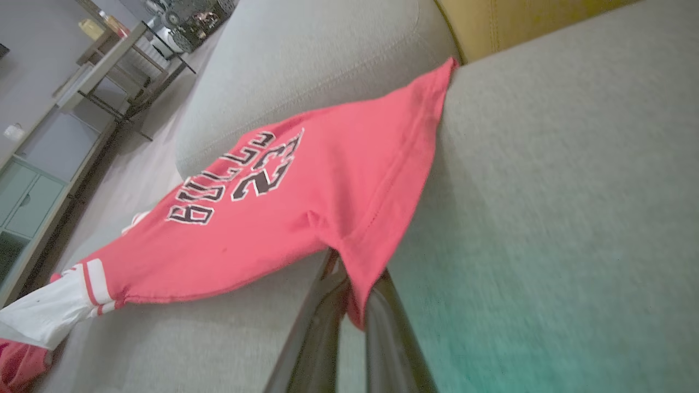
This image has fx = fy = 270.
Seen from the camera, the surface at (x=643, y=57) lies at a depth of 14.9 centimetres.
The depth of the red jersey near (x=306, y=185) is 18.2 centimetres.
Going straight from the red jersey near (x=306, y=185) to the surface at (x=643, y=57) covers 22.0 centimetres.
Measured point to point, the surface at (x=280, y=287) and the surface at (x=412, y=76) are 34.2 centimetres apart.
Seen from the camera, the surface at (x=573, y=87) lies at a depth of 15.9 centimetres.
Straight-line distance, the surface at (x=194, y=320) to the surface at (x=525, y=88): 28.7 centimetres.
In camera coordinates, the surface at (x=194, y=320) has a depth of 20.1 centimetres.
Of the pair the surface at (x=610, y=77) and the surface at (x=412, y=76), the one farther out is the surface at (x=412, y=76).
